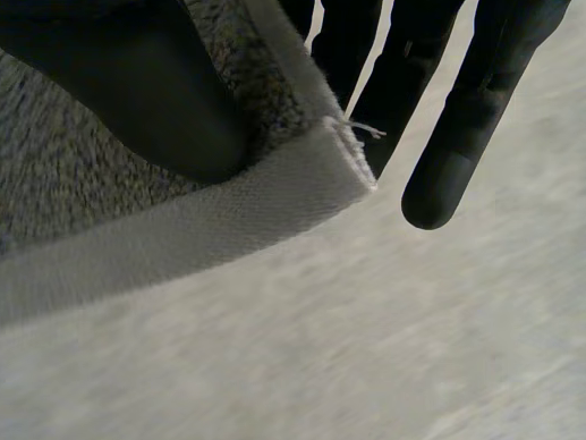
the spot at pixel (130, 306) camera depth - 0.591 metres
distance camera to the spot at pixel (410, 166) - 0.668 metres
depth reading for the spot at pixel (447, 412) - 0.833 metres
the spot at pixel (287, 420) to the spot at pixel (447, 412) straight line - 0.321 metres
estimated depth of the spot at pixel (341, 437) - 0.764 metres
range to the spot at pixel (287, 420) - 0.718 metres
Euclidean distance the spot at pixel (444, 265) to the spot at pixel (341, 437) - 0.341 metres
